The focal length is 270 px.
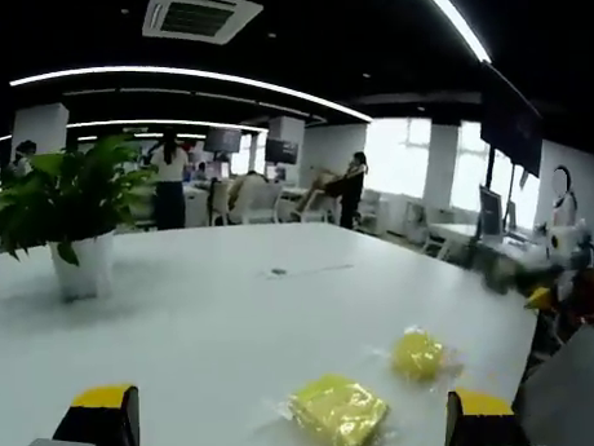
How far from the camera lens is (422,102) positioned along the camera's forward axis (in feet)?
13.019

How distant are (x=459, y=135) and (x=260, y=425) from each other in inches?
199.01

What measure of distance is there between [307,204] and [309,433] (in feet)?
9.492

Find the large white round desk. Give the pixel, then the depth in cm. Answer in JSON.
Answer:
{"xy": [215, 314], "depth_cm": 44.8}

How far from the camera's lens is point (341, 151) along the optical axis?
5814 millimetres

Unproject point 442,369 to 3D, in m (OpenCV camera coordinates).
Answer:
(0.234, 0.222, 0.342)

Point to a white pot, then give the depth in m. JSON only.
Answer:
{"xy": [84, 270], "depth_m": 0.413}

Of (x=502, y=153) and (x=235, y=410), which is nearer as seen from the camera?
(x=235, y=410)

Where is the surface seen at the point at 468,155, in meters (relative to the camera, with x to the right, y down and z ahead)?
(2.879, -1.240, 3.895)

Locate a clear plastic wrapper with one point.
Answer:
[340,415]

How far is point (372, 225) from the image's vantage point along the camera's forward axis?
4686 mm

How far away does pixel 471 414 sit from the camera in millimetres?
64

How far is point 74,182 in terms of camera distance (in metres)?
0.360

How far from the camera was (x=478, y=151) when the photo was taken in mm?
3742

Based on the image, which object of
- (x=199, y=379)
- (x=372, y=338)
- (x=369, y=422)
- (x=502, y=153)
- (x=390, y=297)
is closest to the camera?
(x=369, y=422)

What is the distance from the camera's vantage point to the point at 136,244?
781mm

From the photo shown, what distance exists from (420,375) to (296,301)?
290 millimetres

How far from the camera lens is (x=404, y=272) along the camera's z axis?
80.5 cm

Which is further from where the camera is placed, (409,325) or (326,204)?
(326,204)

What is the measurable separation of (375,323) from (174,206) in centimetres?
259.8
